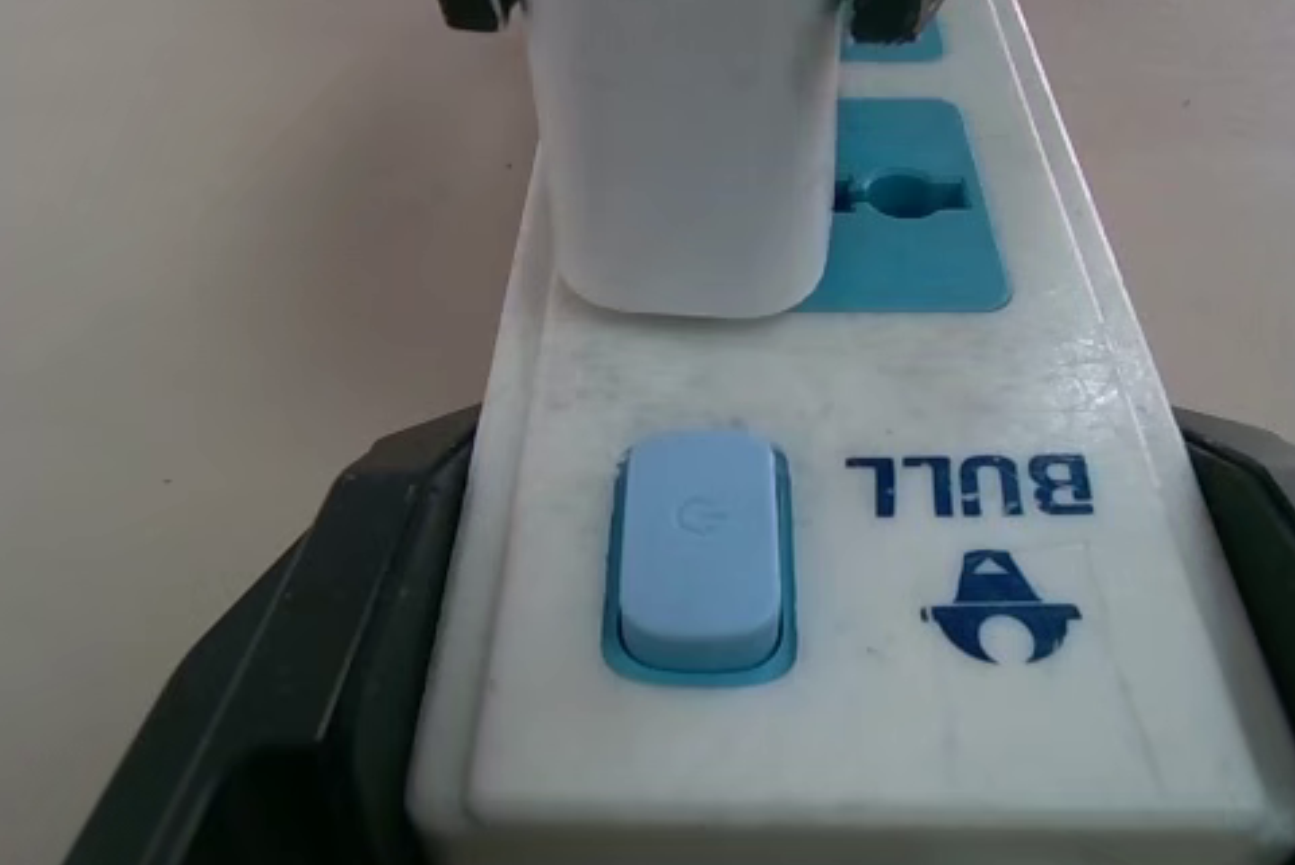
- Planning a pinch grasp on the pale blue switch at [701, 516]: how wide is it?
Options: 2.2 centimeters | 1.2 centimeters
- 1.2 centimeters
- How far is the pale blue switch at [701, 516] from me, looking through this camera?
Options: 11.7 centimeters | 5.1 centimeters | 7.7 centimeters
- 7.7 centimeters
